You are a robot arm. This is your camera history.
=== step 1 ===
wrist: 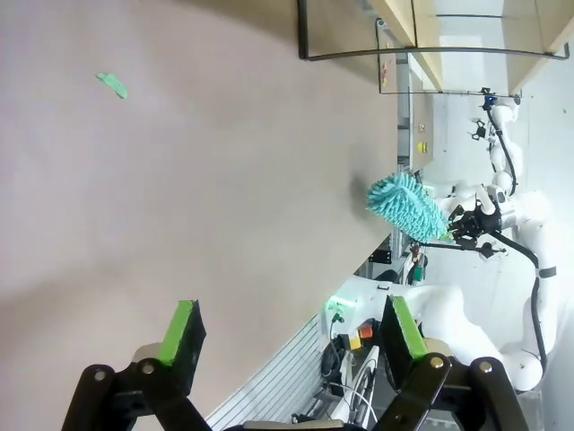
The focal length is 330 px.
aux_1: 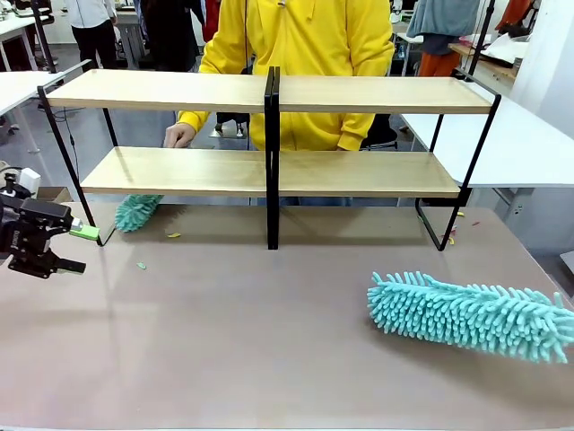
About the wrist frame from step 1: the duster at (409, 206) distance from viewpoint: 67.3 cm
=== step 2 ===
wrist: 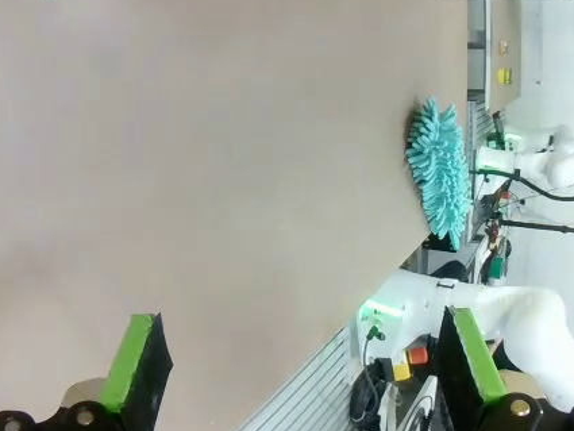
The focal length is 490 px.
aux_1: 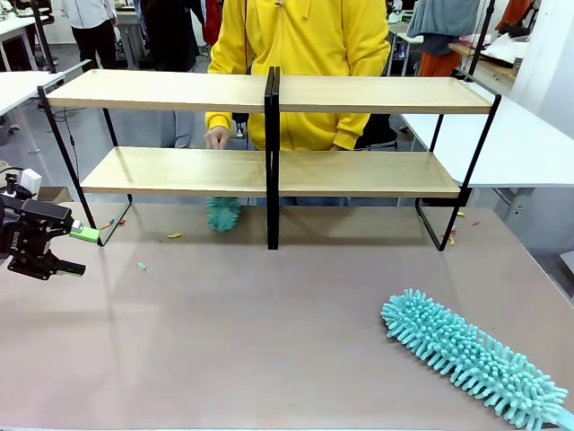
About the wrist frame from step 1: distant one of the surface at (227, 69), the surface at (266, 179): the surface at (266, 179)
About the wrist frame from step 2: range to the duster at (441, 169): 69.5 cm
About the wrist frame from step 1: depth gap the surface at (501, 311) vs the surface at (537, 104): 54.3 cm
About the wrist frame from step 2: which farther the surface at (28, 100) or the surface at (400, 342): the surface at (400, 342)
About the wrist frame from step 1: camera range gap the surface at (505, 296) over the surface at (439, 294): 161.3 cm
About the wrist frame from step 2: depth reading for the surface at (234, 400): 38.5 cm
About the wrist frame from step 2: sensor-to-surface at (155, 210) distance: 28.8 cm
